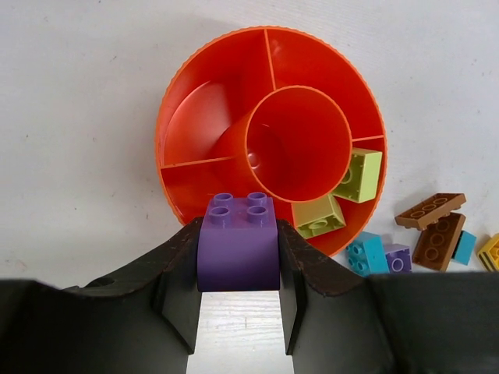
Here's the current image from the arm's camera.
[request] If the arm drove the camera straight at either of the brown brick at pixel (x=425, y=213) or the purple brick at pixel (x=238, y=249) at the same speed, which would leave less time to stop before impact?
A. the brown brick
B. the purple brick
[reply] B.
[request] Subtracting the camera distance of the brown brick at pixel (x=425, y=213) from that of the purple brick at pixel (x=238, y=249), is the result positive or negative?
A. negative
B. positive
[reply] A.
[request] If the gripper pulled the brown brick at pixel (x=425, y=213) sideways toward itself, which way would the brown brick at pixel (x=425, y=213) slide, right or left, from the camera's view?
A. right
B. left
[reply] B.
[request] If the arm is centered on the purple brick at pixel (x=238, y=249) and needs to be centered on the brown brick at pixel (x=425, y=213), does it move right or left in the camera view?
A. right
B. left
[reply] A.
